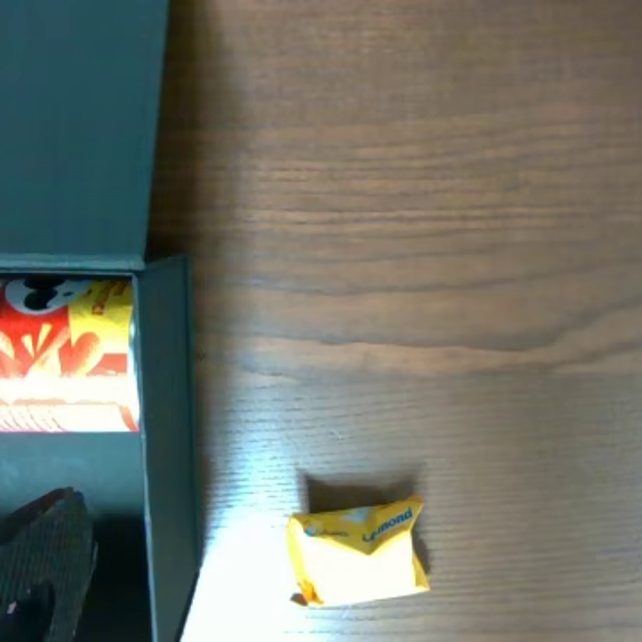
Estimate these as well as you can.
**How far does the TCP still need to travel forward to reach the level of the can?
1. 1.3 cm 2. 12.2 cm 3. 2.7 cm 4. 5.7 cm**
2

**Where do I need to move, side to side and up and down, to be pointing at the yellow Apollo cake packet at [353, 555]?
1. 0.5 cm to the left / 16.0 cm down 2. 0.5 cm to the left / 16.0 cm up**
1

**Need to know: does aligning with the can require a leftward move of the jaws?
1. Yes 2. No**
1

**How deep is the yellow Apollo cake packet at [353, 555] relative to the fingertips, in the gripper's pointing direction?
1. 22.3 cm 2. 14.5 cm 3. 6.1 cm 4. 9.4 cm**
2

